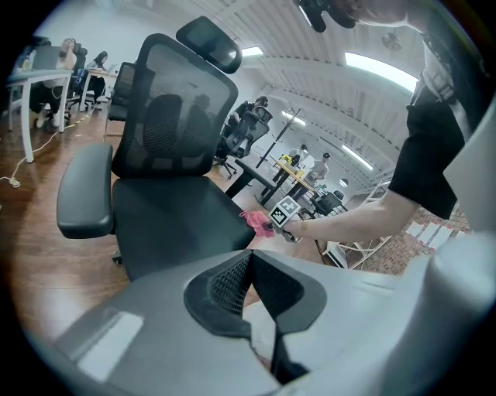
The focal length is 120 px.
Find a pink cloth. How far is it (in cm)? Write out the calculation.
Pixel: (256, 217)
Edge pixels: (249, 211), (270, 237)
Span in pixels = √((270 - 249)² + (237 - 211)²) = 33 px
Physical span ≈ 15.3 cm
Distance = focal length · physical span / span in pixels = 120 · 15.3 / 33 = 55.6 cm
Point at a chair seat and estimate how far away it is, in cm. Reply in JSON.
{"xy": [171, 222], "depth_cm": 32.4}
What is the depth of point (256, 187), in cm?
228.6
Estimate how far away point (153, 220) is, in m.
0.29
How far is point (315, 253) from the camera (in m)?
1.70
